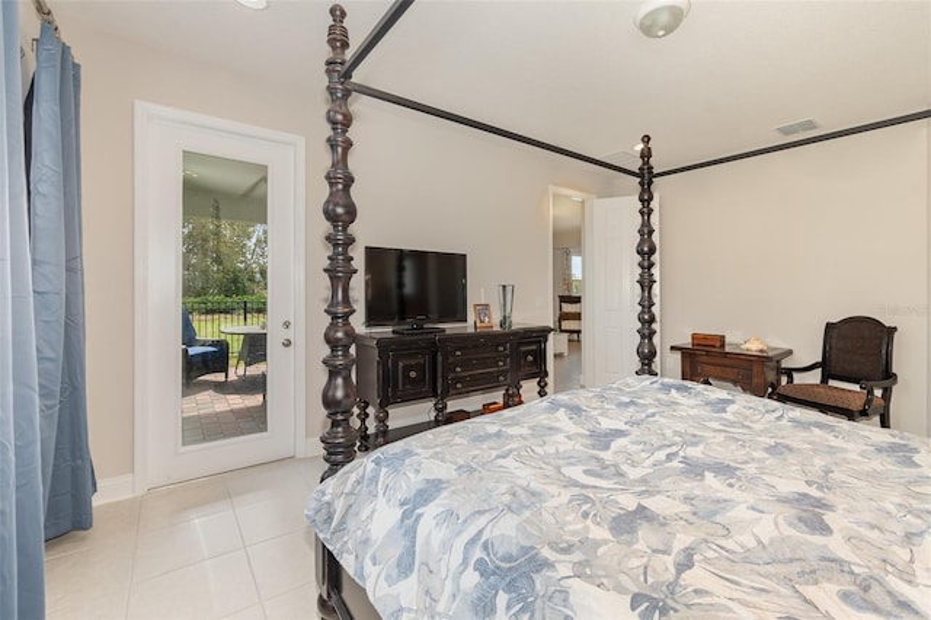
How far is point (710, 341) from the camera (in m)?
3.910
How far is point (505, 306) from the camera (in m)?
3.729
